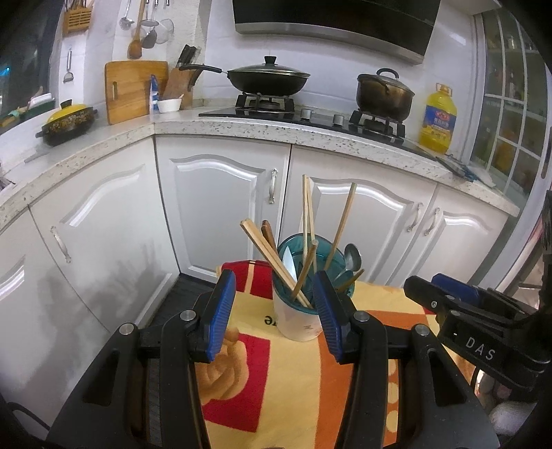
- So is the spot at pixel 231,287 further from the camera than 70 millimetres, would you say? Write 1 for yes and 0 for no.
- 1
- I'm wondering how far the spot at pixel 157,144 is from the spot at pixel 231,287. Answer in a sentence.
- It's about 669 millimetres.
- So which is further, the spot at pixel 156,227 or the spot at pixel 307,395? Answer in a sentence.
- The more distant is the spot at pixel 156,227.
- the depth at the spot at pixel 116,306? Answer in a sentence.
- That's 525 millimetres.
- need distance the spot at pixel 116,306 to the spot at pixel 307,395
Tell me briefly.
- approx 636 millimetres
